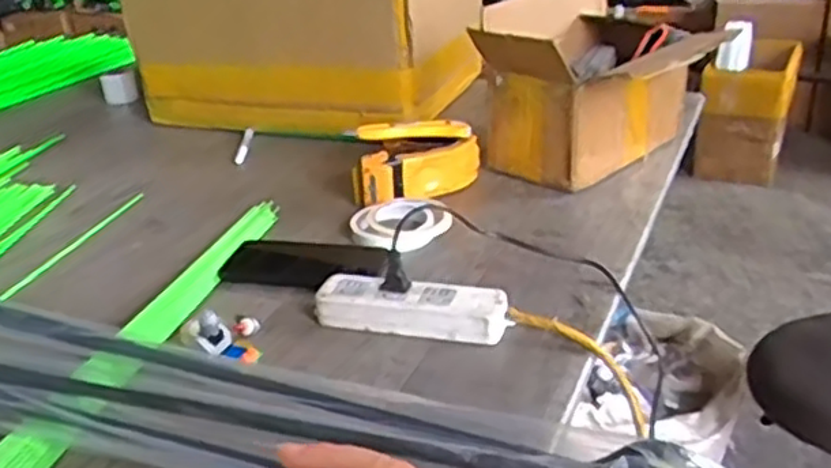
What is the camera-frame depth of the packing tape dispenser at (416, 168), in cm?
97.2
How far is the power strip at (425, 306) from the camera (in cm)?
72.9
